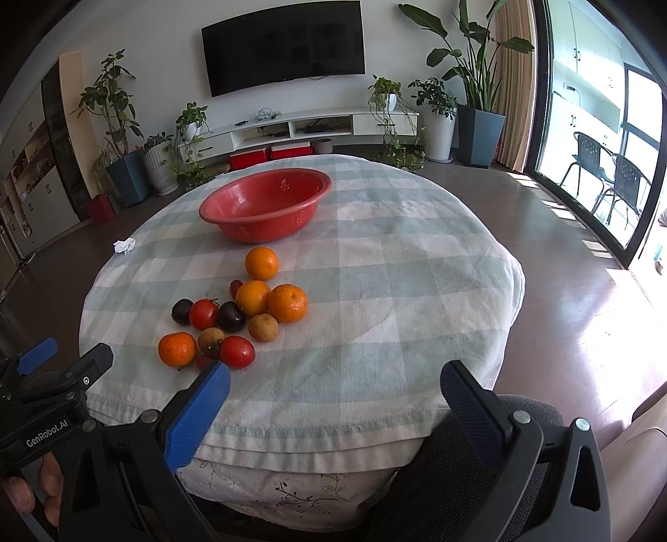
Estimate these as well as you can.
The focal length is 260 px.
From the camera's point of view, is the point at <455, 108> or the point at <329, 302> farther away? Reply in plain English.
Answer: Given the point at <329, 302> and the point at <455, 108>, the farther one from the lens is the point at <455, 108>.
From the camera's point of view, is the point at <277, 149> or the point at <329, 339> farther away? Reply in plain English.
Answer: Given the point at <329, 339> and the point at <277, 149>, the farther one from the lens is the point at <277, 149>.
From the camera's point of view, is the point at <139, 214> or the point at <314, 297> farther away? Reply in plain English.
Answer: Given the point at <314, 297> and the point at <139, 214>, the farther one from the lens is the point at <139, 214>.
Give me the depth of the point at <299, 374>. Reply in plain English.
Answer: Along the camera's viewing axis, the point at <299, 374> is 20.1 centimetres out.
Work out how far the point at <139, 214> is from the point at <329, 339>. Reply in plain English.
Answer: Going straight from the point at <139, 214> to the point at <329, 339> covers 241.9 centimetres.
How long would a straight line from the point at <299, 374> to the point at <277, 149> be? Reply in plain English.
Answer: The real-world distance between the point at <299, 374> and the point at <277, 149> is approximately 219.8 centimetres.
